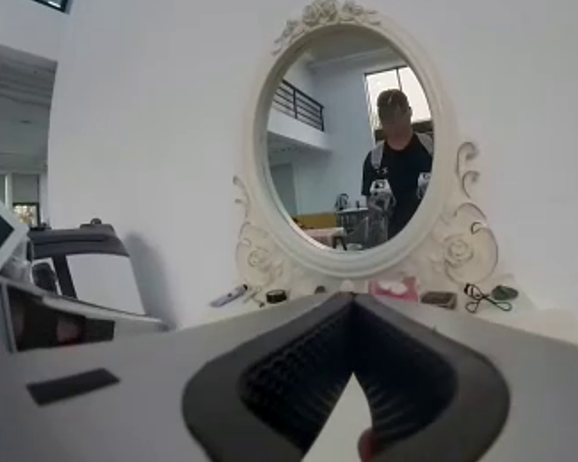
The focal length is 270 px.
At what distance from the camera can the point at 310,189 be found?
67.0 cm

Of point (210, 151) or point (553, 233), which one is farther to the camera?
point (210, 151)

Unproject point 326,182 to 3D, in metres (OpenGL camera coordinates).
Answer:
(0.089, 0.118, -0.648)

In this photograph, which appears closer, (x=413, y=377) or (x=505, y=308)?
(x=413, y=377)

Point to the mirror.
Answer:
[356,150]

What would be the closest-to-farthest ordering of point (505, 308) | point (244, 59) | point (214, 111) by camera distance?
point (505, 308)
point (244, 59)
point (214, 111)

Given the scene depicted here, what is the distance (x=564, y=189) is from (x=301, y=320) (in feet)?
1.969

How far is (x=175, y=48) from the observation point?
0.819 m

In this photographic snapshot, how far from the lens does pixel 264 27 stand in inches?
24.82

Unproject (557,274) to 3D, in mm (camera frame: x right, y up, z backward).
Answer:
(533, -125, -394)

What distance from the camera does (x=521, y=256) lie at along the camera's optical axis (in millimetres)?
428

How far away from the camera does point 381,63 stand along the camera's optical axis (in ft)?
1.726

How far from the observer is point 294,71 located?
63.8cm

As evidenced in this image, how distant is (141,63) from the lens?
0.931 metres

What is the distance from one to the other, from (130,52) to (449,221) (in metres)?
1.360

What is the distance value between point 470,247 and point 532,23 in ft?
1.705

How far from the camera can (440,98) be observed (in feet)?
1.482

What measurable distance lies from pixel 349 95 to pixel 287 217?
0.349 meters
